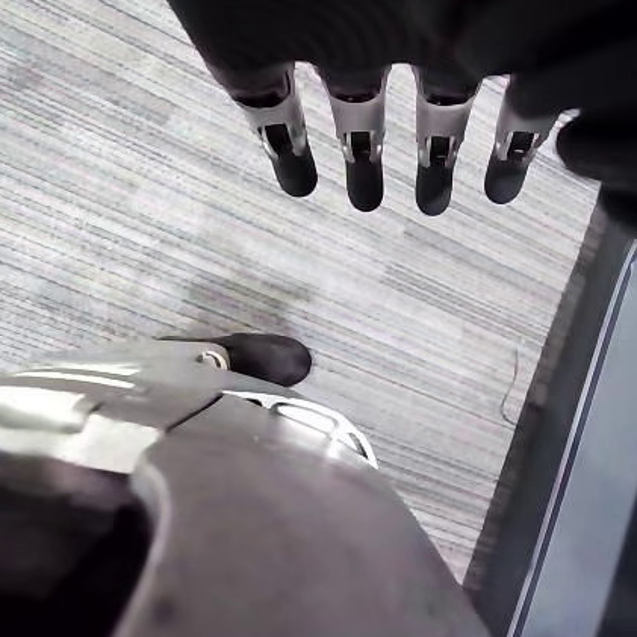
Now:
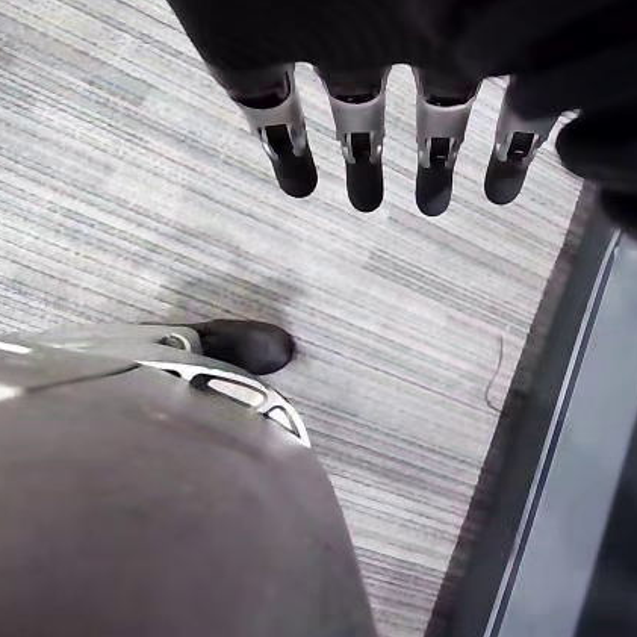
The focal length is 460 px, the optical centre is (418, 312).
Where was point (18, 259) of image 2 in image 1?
[44, 274]
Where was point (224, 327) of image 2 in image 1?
[246, 341]
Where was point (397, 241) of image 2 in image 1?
[412, 255]
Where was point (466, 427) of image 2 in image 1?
[482, 440]
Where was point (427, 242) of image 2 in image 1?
[443, 256]
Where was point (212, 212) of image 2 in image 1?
[233, 228]
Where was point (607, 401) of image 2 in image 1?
[624, 416]
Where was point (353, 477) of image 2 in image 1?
hidden
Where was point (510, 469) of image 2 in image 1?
[526, 484]
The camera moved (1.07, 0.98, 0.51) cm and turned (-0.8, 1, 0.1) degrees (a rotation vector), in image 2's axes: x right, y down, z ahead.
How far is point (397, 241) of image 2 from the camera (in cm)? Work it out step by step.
In image 1: (412, 255)
Lens distortion: small
Corrected for the turn = (412, 255) rotated by (0.8, -1, -0.1) degrees = (404, 248)
Parallax in x = 404 - 397 = 7 px, too small to triangulate
Depth by eye ≈ 61.1 cm
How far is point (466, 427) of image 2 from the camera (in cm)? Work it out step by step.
In image 1: (482, 440)
Lens distortion: small
Corrected for the turn = (482, 440) rotated by (0.8, -1, -0.1) degrees = (474, 433)
Parallax in x = 474 - 466 = 8 px, too small to triangulate
Depth by eye ≈ 62.7 cm
